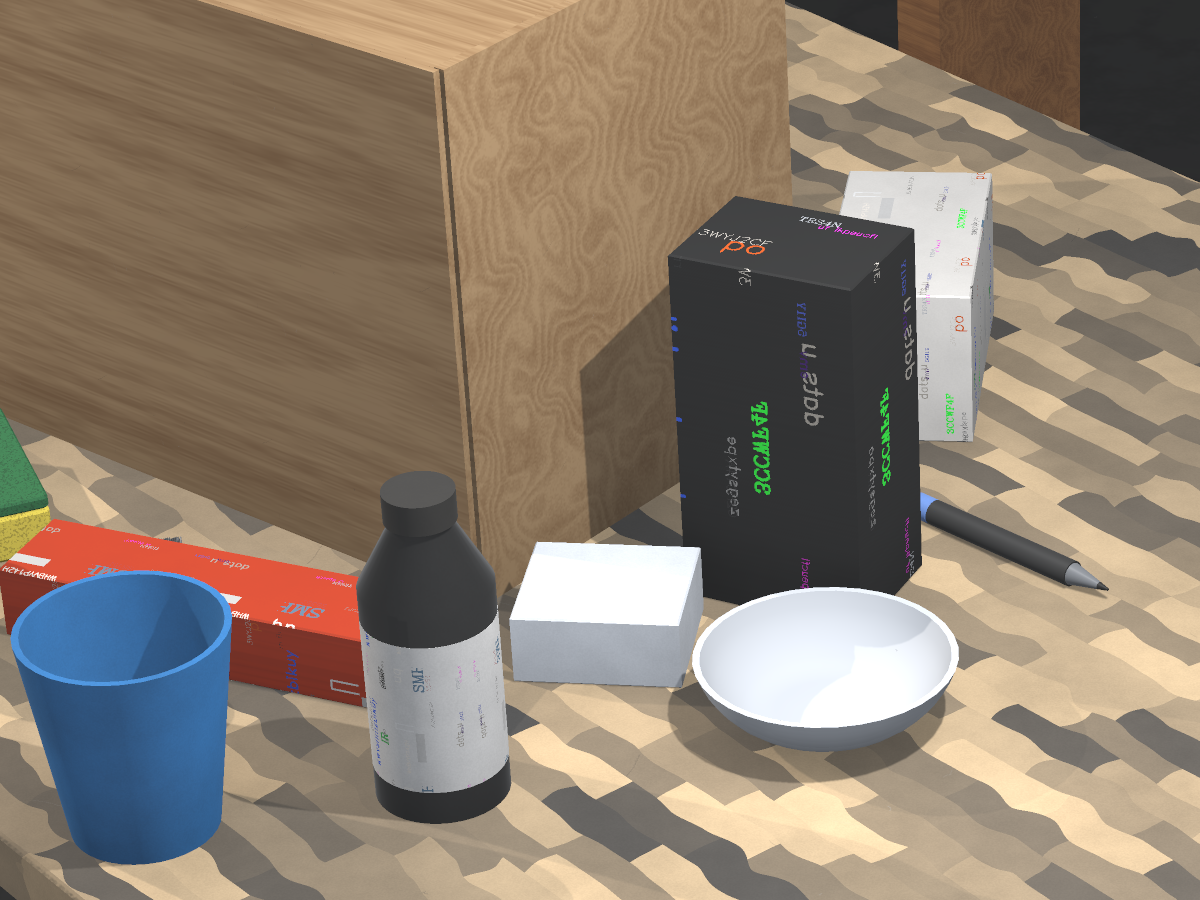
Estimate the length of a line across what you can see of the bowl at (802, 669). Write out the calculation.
Actual size ≈ 10.8 cm
Opposite edges: (693, 669), (955, 669)
Size in the image = 955 − 693 = 262 px
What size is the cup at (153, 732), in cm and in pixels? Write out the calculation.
Actual size ≈ 11.8 cm
Opposite edges: (104, 574), (191, 850)
Size in the image = √((191 − 104)² + (850 − 574)²) = 289 px
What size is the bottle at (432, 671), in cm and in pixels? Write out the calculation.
Actual size ≈ 14.7 cm
Opposite edges: (416, 471), (445, 822)
Size in the image = √((445 − 416)² + (822 − 471)²) = 352 px
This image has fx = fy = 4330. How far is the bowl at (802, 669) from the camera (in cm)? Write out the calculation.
Depth = focal length × actual size / size in the image = 4330 × 10.8 / 262 = 178.5 cm
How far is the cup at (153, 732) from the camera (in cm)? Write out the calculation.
Depth = focal length × actual size / size in the image = 4330 × 11.8 / 289 = 176.8 cm
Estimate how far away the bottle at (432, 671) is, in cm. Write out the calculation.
Depth = focal length × actual size / size in the image = 4330 × 14.7 / 352 = 180.8 cm
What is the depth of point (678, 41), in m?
1.890
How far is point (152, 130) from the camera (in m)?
1.911
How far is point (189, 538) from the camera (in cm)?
196.4
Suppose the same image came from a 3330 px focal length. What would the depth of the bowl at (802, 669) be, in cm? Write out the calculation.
Depth = focal length × actual size / size in the image = 3330 × 10.8 / 262 = 137.3 cm
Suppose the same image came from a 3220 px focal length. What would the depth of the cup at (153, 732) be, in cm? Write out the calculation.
Depth = focal length × actual size / size in the image = 3220 × 11.8 / 289 = 131.5 cm
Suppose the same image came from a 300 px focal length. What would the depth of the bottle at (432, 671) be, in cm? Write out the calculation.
Depth = focal length × actual size / size in the image = 300 × 14.7 / 352 = 12.5 cm
